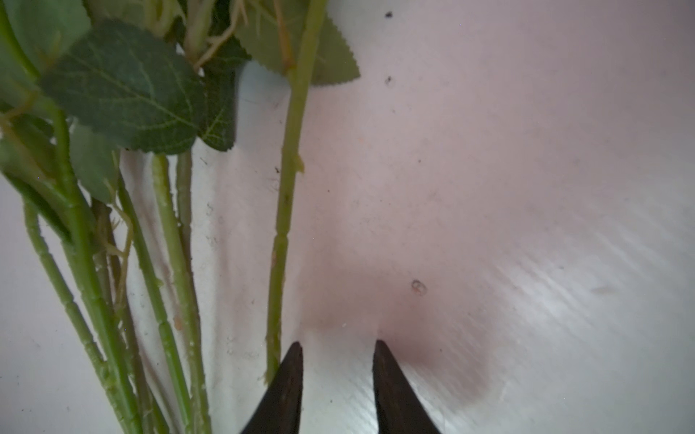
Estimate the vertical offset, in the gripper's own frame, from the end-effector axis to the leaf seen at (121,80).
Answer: 3.5 in up
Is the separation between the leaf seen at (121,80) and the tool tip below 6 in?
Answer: yes
